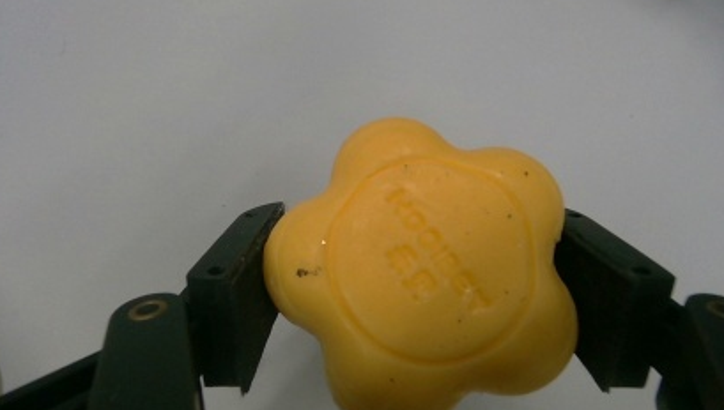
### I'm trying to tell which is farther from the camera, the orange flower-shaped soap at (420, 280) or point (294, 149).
Point (294, 149).

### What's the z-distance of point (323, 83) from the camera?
Approximately 16.8 cm.

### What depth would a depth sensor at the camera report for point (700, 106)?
Approximately 16.0 cm.

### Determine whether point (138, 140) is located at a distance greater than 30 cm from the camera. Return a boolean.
False

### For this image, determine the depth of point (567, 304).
Approximately 7.2 cm.

